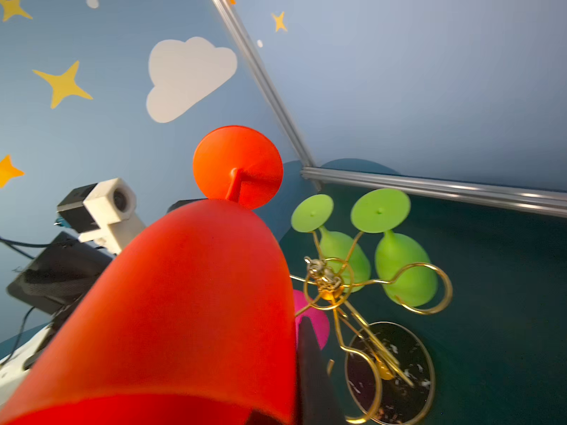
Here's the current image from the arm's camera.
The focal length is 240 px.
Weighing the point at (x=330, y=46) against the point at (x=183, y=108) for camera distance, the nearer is the point at (x=330, y=46).
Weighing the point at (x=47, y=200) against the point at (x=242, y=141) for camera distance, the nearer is the point at (x=242, y=141).
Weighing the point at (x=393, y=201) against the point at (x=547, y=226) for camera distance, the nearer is the point at (x=393, y=201).
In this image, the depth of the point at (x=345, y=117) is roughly 674 mm.
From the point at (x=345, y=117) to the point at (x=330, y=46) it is 183 mm.
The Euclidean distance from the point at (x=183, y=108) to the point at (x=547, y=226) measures 895 mm.
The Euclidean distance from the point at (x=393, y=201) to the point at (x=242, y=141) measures 235 mm.
